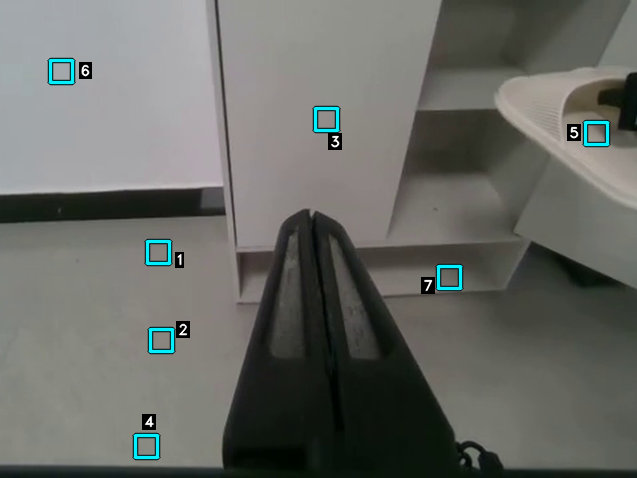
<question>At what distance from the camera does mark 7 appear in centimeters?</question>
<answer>about 90.5 cm</answer>
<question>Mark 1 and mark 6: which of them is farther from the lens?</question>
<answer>mark 1</answer>
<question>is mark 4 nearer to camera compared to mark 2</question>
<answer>yes</answer>
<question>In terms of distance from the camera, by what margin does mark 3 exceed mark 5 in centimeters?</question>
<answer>about 17.7 cm</answer>
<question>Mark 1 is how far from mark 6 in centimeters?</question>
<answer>about 39.3 cm</answer>
